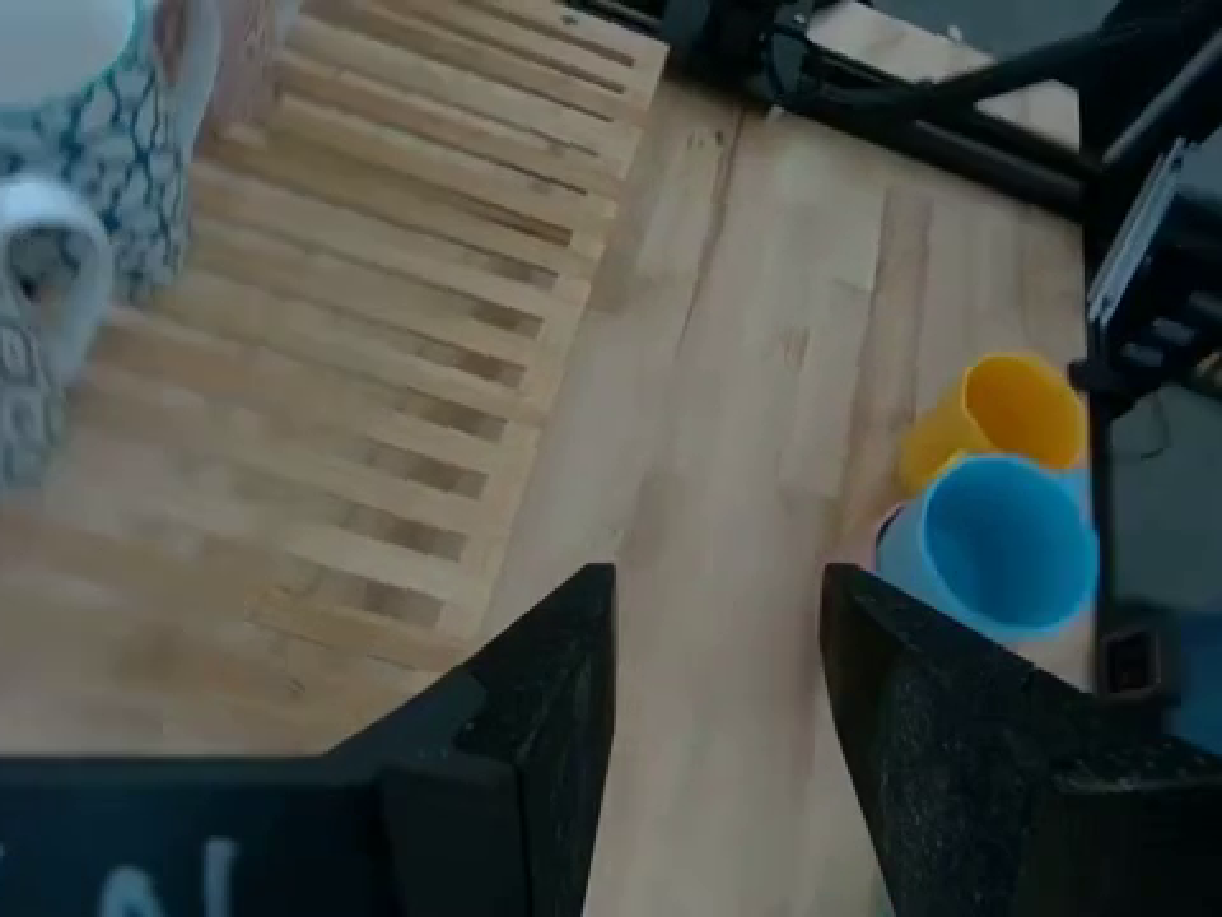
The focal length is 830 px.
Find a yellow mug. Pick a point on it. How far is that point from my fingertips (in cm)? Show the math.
Where the fingertips would meet: pixel (734, 611), depth ≈ 11.0 cm
Yellow mug: pixel (1011, 411), depth ≈ 55.8 cm
Forward = object depth - fingertip depth = 55.8 - 11.0 = 44.8 cm
Right of the fingertips ≈ 23.0 cm
Down from the fingertips ≈ -5.7 cm
Straight-line distance = √(forward² + right² + down²) = √(44.8² + 23.0² + (-5.7)²) = 50.7 cm
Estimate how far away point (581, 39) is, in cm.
45.7
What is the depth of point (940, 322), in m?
0.674
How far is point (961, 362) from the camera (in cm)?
66.1
